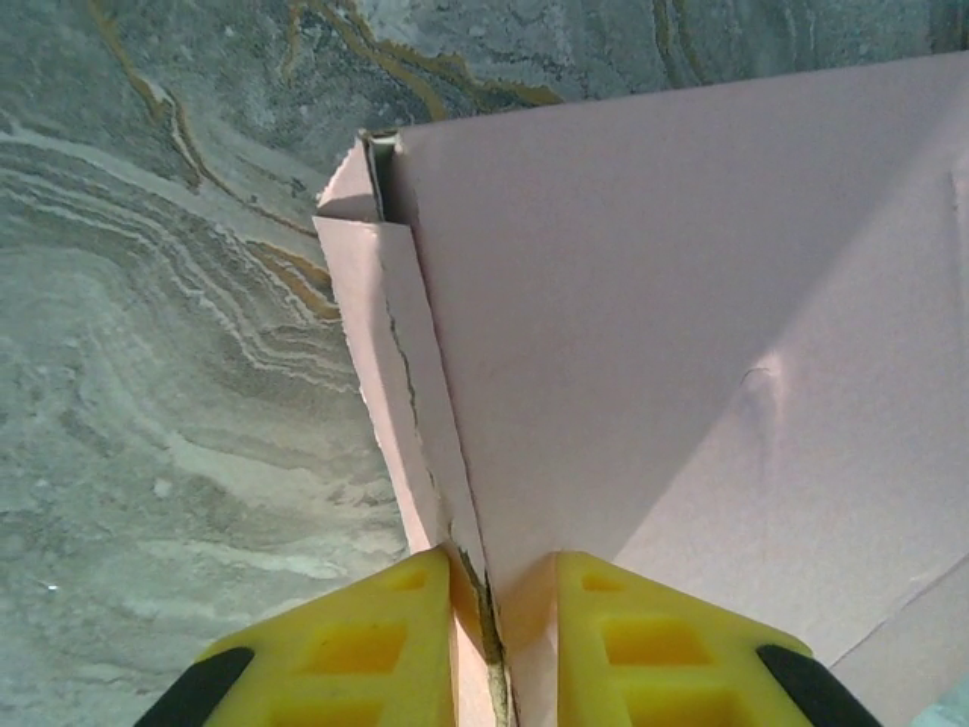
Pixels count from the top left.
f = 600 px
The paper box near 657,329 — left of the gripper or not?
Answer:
No
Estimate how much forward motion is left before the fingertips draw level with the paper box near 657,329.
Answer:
2 centimeters along the approach axis.
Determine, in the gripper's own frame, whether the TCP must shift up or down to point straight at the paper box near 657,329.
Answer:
Move the gripper up.
